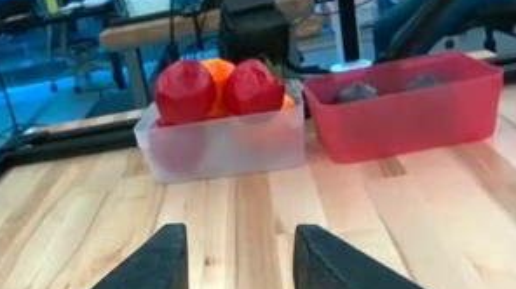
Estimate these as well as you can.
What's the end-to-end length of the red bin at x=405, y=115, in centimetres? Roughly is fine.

About 18 centimetres.

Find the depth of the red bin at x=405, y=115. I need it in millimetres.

About 561 millimetres.

